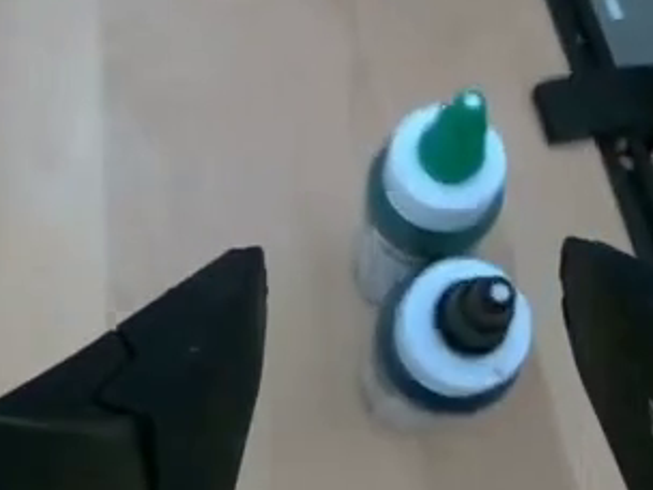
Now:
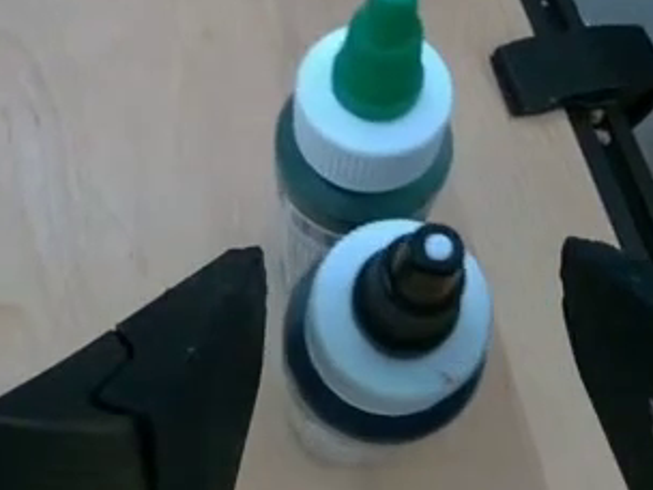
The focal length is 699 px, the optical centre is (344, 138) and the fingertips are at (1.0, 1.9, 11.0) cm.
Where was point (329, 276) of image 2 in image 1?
[416, 295]
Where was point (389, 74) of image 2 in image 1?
[462, 154]
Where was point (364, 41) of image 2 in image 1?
[444, 131]
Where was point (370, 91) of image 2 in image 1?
[447, 164]
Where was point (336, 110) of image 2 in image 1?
[420, 174]
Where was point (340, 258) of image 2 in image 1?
[425, 284]
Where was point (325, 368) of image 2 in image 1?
[406, 358]
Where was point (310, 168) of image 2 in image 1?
[396, 212]
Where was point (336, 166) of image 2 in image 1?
[418, 214]
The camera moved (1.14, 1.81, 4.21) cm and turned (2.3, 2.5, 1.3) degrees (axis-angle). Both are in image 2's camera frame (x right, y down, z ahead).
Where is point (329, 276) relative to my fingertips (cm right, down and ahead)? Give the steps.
In image 1: (416, 295)
Lens distortion: small
With the camera's turn undone = (416, 295) rotated by (-2.3, -2.5, -1.3) degrees = (390, 323)
Parallax in x = 390 − 329 = 61 px
Pixels from centre = 390 − 344 = 46 px
Depth = (focal length × move right − pixels from centre × move ahead) / parallax = (699 × 1.14 − 46 × 4.21) / 61 = (796.86 − 193.66) / 61 = 603.2 / 61 = 9.9 cm
Right of the camera = (x − centre x) × depth / focal length = (329 − 344) × 9.9 / 699 = -0.2 cm
Down from the camera = (y − centre y) × depth / focal length = (276 − 138) × 9.9 / 699 = 2.0 cm
From the fingertips = (right, down, depth) − fingertips = (-0.2, 2.0, 9.9) − (1.0, 1.9, 11.0) = (-1.2, 0.1, -1.1) cm
Between the fingers? yes
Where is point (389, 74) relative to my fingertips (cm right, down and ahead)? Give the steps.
In image 1: (462, 154)
Lens distortion: small
With the camera's turn undone = (462, 154) rotated by (-2.3, -2.5, -1.3) degrees = (432, 180)
Parallax in y = 180 − 74 = 106 px
Pixels from centre = 180 − 138 = 42 px
Depth = (focal length × move down − pixels from centre × move ahead) / parallax = (699 × 1.81 − 42 × 4.21) / 106 = (1265.19 − 176.82) / 106 = 1088.37 / 106 = 10.3 cm
Right of the camera = (x − centre x) × depth / focal length = (389 − 344) × 10.3 / 699 = 0.7 cm
Down from the camera = (y − centre y) × depth / focal length = (74 − 138) × 10.3 / 699 = -0.9 cm
From the fingertips = (right, down, depth) − fingertips = (0.7, -0.9, 10.3) − (1.0, 1.9, 11.0) = (-0.3, -2.8, -0.7) cm
Between the fingers? no
